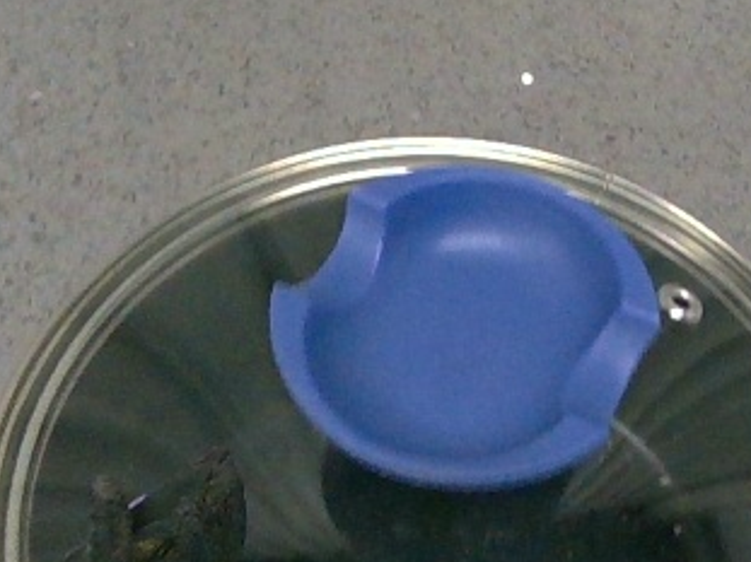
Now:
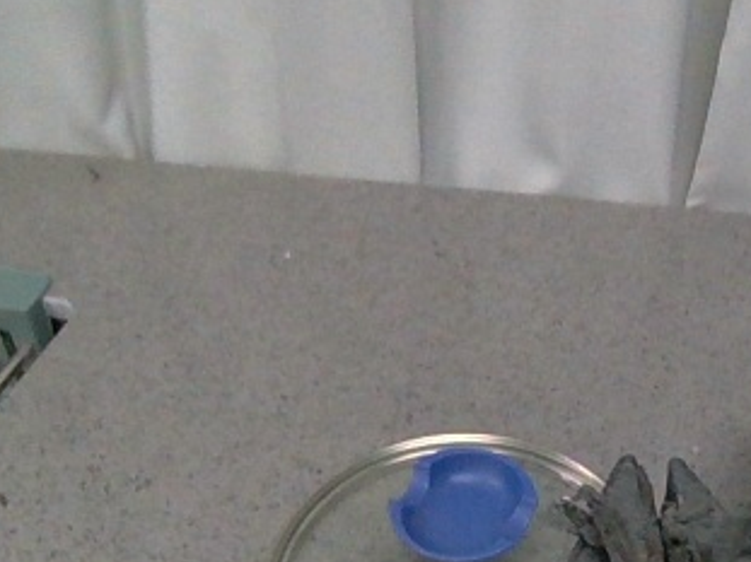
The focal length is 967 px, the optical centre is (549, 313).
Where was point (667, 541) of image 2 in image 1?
on the gripper
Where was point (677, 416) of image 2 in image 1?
[39, 331]
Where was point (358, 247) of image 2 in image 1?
out of view
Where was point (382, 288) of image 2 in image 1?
out of view
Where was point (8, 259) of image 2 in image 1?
out of view
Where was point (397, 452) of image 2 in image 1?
out of view
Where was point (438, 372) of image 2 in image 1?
out of view
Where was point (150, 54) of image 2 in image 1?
out of view
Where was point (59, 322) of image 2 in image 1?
out of view
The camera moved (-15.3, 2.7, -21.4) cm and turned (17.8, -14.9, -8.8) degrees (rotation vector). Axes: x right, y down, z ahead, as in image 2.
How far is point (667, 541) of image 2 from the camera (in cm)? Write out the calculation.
In image 1: it moves with the camera, so can't triangulate
Depth ≈ 8.5 cm
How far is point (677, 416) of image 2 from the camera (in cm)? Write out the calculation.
In image 1: (39, 331)
Lens distortion: small
Corrected for the turn = (39, 331) rotated by (-17.8, 14.9, 8.8) degrees = (295, 569)
Shift in x = 295 − 677 = -382 px
Pixels from centre = 295 − 549 = -254 px
Depth = (focal length × move right − pixels from centre × move ahead) ÷ shift = (967 × (-15.3) − (-254) × (-21.4)) ÷ (-382) = (-14795.1 − 5435.6) ÷ (-382) = -20230.7 ÷ (-382) = 53.0 cm
